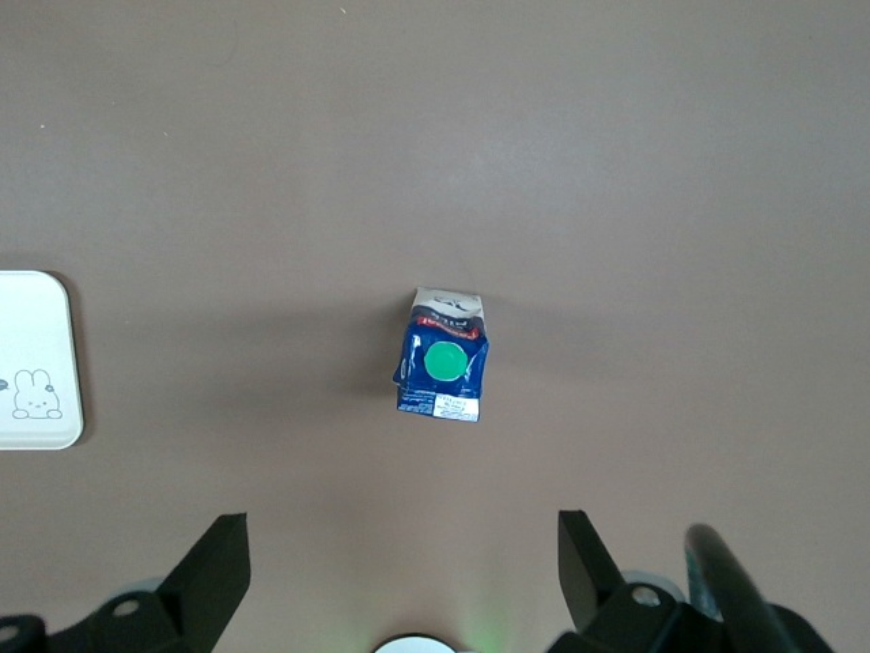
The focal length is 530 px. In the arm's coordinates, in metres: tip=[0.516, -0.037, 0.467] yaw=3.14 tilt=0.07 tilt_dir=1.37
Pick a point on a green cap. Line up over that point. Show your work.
Green cap: pixel (445, 361)
Spot straight below the gripper: (426, 340)
Error right in the image ≈ 0.015 m
Error up in the image ≈ -0.015 m
Image right, in the arm's axes = (cos(yaw), sin(yaw)) = (cos(3.14), sin(3.14)) = (-1.000, 0.002)
Image up, in the arm's axes = (-sin(yaw), cos(yaw)) = (-0.002, -1.000)
Move = error right × image right + error up × image up = 0.015 × (-1.000, 0.002) + (-0.015) × (-0.002, -1.000) = (-0.015, 0.015) m
Goal = tip + move = (0.516, -0.037) + (-0.015, 0.015) = (0.501, -0.022) m
Distance to move = √((-0.015)² + 0.015²) = 0.021 m
Already lined up (within 0.02 m)? 0.021 ≥ 0.02, so no
